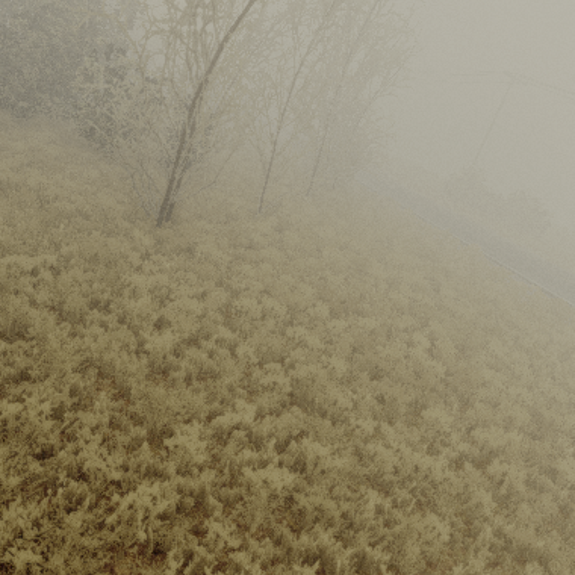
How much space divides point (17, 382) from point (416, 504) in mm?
5900

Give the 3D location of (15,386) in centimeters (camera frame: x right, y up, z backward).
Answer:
(-357, -129, -675)

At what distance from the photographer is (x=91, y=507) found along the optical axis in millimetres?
5430

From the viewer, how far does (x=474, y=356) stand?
12189 millimetres

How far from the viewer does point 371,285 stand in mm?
14797

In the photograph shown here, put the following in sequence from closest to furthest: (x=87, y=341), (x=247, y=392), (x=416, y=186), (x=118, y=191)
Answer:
(x=87, y=341), (x=247, y=392), (x=118, y=191), (x=416, y=186)

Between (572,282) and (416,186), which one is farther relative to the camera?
(416,186)

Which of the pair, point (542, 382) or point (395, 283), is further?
point (395, 283)

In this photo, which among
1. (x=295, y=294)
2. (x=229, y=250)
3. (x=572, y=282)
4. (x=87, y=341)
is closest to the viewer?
(x=87, y=341)

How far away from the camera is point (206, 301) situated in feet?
32.9

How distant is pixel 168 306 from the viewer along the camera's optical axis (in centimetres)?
956

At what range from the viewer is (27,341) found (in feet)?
25.9

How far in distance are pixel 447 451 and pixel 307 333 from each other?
3.62m

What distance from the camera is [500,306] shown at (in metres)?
16.2

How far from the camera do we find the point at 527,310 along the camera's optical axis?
1664 centimetres

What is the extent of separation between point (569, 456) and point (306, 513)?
6.28 m

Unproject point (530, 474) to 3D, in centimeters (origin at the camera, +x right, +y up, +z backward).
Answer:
(414, -315, -810)

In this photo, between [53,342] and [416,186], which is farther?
[416,186]

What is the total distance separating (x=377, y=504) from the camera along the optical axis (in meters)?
6.68

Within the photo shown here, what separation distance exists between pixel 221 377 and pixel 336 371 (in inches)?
86.8

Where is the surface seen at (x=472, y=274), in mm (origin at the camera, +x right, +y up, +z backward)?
(7936, 574, -20108)
